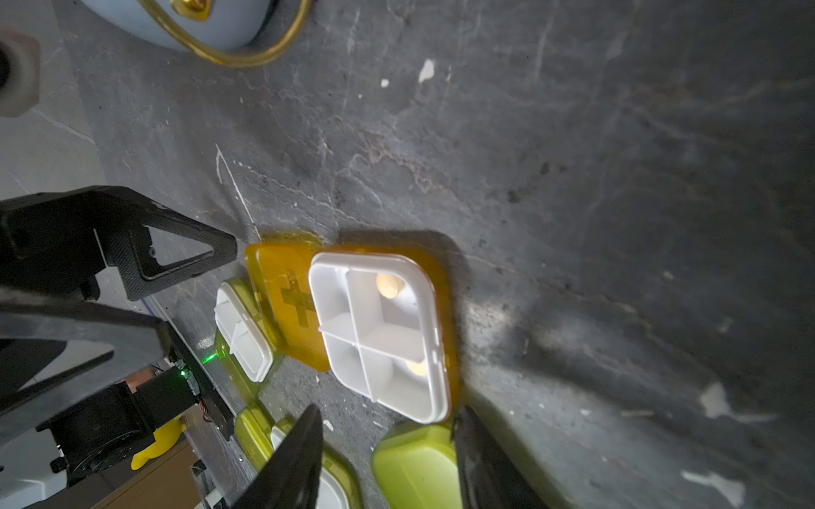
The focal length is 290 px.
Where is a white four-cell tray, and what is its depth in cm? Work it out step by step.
Pixel: (380, 334)
Edge pixels: (367, 254), (390, 408)
Apparent size = √((390 - 367)² + (408 - 254)²) = 156 px
Actual size ≈ 6.6 cm
Depth = focal length · actual size / apparent size = 290 · 6.6 / 156 = 12.3 cm
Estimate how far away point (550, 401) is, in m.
0.10
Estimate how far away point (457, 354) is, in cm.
11.9
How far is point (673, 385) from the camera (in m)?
0.08
